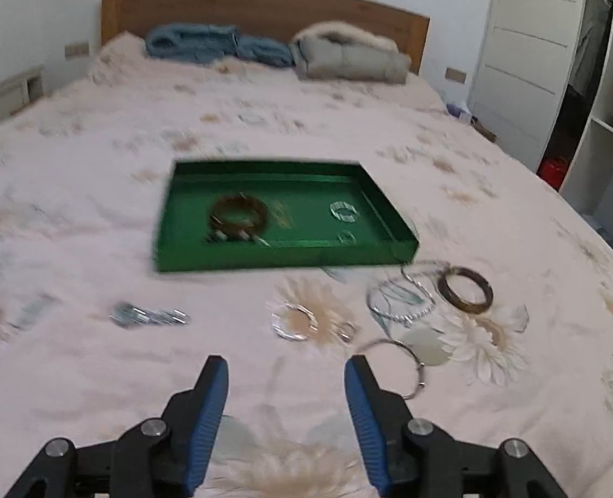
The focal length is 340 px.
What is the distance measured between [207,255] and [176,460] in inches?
10.91

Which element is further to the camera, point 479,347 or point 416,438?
point 479,347

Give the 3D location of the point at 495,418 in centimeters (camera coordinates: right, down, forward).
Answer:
(17.8, 15.1, 24.5)

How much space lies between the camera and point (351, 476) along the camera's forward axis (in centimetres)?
19.5

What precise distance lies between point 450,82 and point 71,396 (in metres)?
2.409

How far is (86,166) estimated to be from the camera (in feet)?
1.666

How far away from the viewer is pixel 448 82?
1.907 metres

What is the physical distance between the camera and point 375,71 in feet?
4.375

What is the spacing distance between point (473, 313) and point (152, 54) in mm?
1535

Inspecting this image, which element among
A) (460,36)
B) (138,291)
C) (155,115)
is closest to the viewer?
(138,291)

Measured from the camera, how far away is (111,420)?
0.199m

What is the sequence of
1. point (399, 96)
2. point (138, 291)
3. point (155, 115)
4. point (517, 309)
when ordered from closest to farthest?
point (138, 291), point (517, 309), point (155, 115), point (399, 96)

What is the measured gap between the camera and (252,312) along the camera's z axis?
0.305 metres

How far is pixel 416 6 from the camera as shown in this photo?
61.20 inches

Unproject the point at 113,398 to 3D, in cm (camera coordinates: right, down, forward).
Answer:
(-15.2, 11.5, 21.4)

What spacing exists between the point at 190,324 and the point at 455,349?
0.847 ft

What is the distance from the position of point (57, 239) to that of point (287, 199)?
0.325 meters

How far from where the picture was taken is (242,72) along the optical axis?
1.288 metres

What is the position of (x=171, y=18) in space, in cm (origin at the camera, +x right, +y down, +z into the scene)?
(-69.2, -125.0, 138.1)

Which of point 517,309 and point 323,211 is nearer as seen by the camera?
point 517,309

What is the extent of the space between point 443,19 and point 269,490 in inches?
91.86

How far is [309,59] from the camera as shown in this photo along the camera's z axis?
1.286 m
